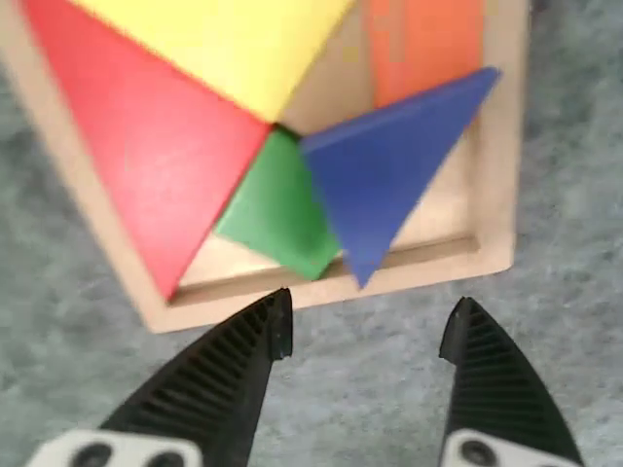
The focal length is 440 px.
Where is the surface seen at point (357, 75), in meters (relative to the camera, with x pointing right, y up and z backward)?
(0.009, 0.039, -0.107)

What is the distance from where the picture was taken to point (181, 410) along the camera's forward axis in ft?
0.27

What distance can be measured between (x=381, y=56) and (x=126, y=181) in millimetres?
75

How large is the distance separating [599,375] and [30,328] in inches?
8.67

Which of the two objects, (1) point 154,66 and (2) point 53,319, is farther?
(2) point 53,319

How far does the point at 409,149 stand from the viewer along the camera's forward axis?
10.4 centimetres

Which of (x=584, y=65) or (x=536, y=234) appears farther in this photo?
(x=536, y=234)

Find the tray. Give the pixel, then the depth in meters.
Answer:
(498, 146), 0.118 meters

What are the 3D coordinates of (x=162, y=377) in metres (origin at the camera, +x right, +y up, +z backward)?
(-0.032, -0.029, -0.088)

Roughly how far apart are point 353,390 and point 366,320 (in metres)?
0.04

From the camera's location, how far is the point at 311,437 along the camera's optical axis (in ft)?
0.64

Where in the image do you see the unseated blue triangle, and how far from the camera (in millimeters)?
(384, 165), 107 millimeters

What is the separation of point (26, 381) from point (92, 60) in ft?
0.45

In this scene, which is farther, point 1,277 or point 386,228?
point 1,277

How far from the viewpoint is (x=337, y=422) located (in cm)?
19.1

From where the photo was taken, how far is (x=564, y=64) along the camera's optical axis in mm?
116

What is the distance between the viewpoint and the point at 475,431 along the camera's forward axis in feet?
0.26

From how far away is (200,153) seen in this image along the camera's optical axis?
11.7 cm

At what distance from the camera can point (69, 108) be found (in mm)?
111
